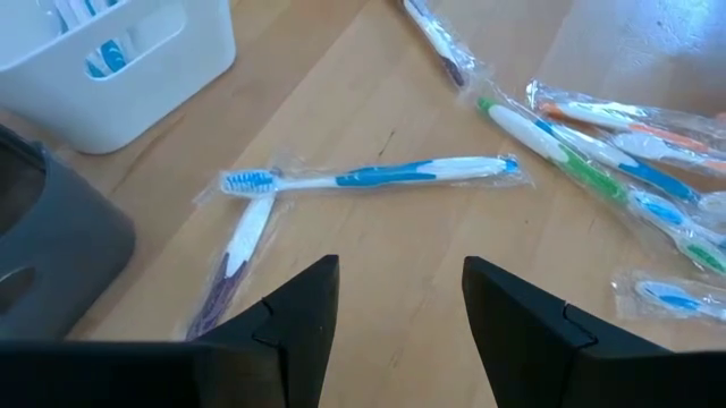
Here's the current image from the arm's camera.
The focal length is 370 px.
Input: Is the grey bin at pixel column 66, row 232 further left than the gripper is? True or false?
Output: true
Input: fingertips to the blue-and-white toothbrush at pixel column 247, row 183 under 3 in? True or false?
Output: false
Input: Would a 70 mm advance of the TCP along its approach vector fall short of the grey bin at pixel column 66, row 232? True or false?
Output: false
